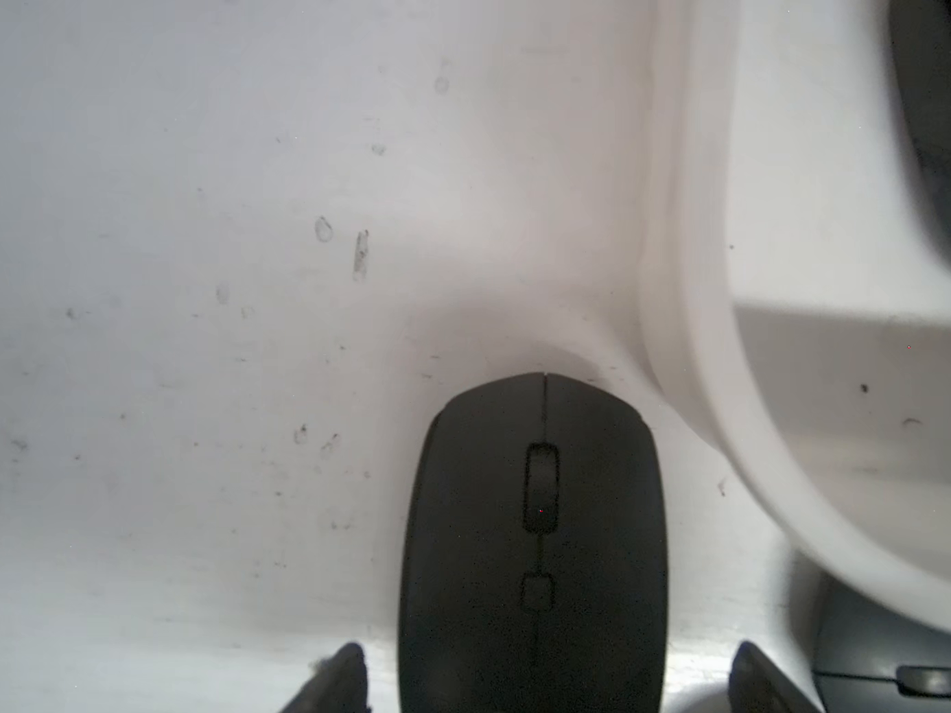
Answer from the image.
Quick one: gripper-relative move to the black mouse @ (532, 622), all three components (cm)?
In the tool frame, the black mouse @ (532, 622) is offset from the fingertips by 0.3cm left, 1.0cm up and 0.1cm forward.
